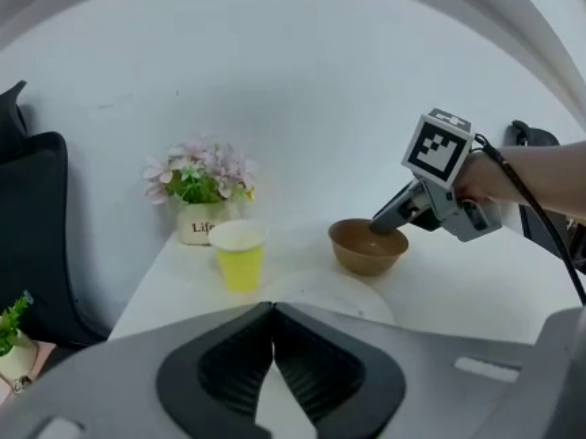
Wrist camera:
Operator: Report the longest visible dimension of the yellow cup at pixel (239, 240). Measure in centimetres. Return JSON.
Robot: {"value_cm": 9.6}
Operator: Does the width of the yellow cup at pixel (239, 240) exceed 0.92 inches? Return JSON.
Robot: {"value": true}
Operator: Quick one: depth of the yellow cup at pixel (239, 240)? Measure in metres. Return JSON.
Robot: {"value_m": 0.266}
